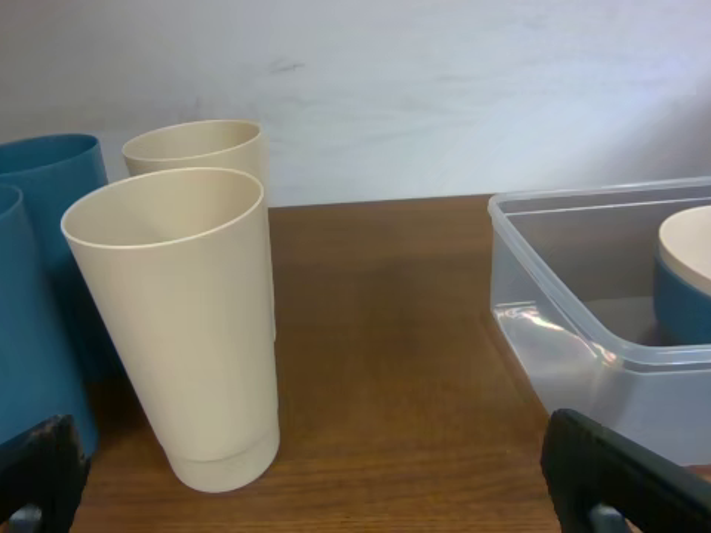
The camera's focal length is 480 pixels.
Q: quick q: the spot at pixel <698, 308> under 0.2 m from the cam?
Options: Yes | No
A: No
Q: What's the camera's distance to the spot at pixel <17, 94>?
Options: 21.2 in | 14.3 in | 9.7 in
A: 21.2 in
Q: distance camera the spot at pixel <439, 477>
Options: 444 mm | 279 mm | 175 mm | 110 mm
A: 279 mm
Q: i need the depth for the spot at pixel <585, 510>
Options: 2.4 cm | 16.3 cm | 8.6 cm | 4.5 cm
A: 8.6 cm
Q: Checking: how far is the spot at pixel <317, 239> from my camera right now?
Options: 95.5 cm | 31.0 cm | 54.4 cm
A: 54.4 cm
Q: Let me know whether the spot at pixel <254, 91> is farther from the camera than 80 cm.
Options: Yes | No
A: No
